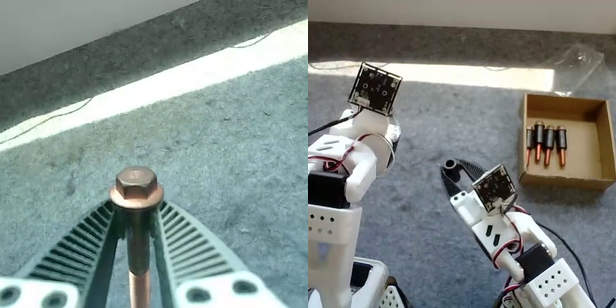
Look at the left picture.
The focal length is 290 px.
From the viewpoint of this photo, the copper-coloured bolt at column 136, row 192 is 4.3 inches away.
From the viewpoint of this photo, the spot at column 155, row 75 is 14.9 inches away.
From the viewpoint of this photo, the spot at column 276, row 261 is 10.1 inches away.
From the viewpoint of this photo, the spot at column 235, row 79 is 13.8 inches away.
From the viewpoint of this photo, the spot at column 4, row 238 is 12.3 inches away.
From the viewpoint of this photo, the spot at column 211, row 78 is 14.1 inches away.
